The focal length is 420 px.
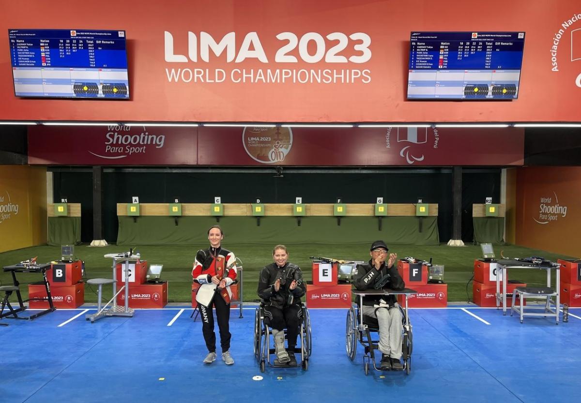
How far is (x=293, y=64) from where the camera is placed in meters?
5.82

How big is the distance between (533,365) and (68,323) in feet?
19.5

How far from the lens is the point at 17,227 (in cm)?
1412

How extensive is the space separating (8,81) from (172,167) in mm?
9972

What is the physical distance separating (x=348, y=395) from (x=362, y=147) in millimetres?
7107

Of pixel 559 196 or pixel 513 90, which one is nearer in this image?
pixel 513 90

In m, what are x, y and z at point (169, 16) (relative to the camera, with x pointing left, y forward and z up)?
(1.65, 5.75, 2.52)

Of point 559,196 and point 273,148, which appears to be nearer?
point 273,148

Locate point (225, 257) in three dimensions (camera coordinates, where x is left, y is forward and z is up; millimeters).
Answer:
(691, 4473, -596)

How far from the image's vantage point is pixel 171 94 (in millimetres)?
5816

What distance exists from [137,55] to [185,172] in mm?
10257

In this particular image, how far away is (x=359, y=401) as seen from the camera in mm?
3684

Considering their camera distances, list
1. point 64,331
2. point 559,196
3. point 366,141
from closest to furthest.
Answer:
point 64,331, point 366,141, point 559,196

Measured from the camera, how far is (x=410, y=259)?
23.6 ft

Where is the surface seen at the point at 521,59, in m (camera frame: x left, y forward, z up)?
(-3.08, 5.61, 1.89)

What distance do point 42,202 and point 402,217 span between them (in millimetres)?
13506

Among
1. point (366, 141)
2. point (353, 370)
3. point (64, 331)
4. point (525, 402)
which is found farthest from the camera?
point (366, 141)

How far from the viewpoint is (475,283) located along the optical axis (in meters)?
7.20

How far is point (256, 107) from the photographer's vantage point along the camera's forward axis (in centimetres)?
584

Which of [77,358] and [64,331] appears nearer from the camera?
[77,358]

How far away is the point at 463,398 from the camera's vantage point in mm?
3738

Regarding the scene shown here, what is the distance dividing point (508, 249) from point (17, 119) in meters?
14.5

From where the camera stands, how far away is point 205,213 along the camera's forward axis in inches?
621
